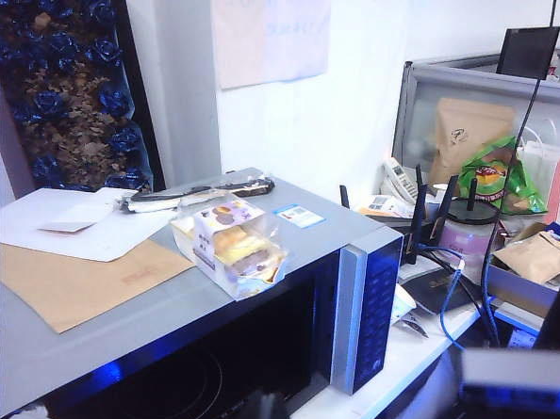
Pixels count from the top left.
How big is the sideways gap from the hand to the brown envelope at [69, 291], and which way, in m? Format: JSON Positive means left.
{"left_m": 0.221}

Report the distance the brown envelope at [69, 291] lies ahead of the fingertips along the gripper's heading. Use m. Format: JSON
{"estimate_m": 0.262}

